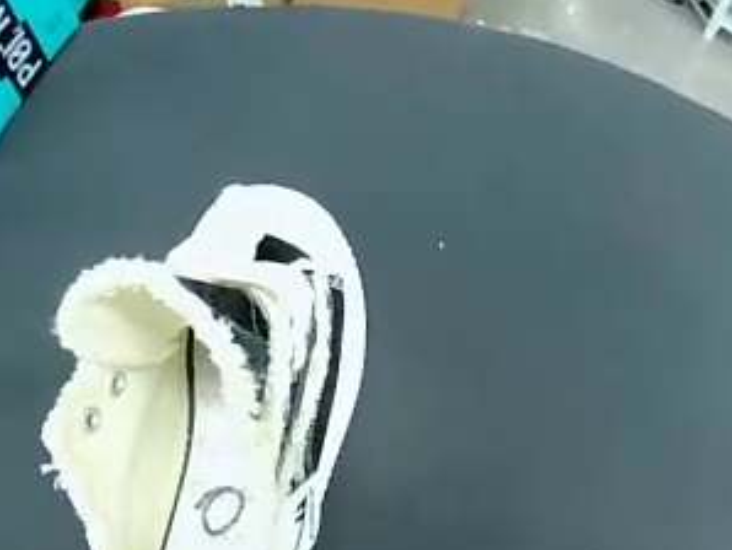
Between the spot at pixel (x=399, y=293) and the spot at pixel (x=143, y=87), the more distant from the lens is the spot at pixel (x=143, y=87).
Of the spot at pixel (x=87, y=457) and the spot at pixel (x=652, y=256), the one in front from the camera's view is the spot at pixel (x=87, y=457).
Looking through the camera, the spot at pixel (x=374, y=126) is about 0.368 metres away.
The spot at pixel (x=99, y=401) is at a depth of 0.173 metres.
